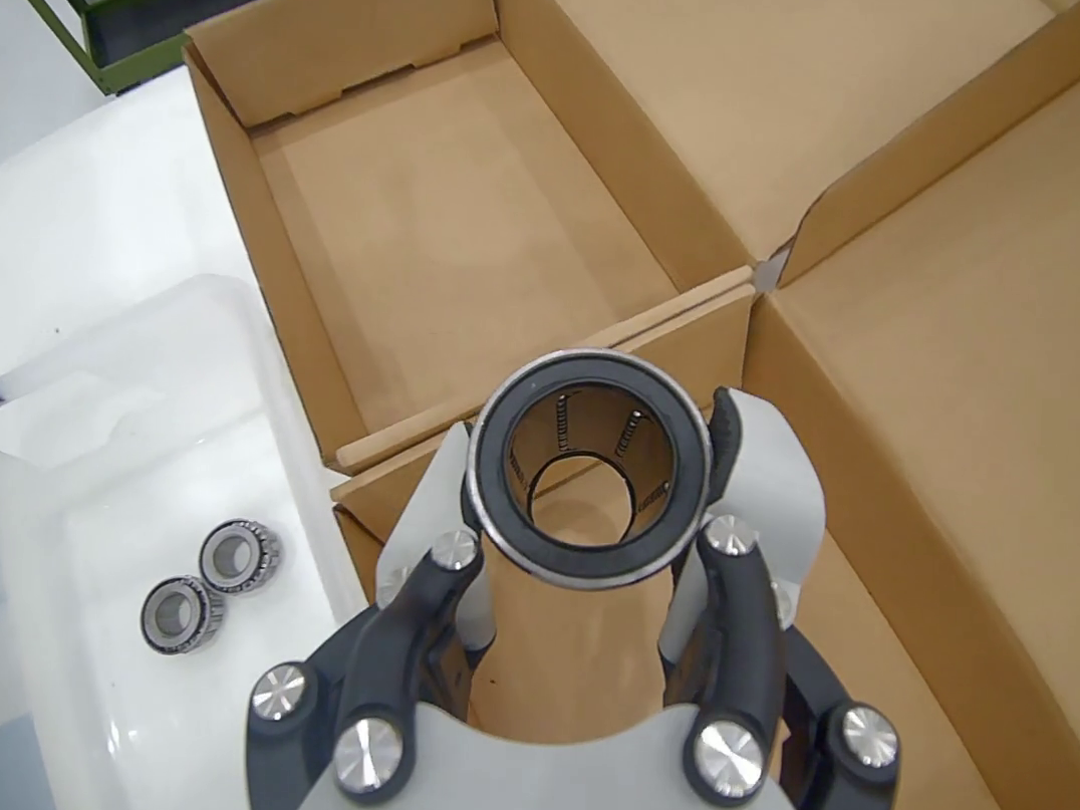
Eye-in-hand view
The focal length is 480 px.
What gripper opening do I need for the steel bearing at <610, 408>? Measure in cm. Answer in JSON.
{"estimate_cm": 5}

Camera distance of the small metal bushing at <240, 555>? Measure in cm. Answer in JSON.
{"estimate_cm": 25}

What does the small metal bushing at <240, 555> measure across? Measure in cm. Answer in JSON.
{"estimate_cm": 4}

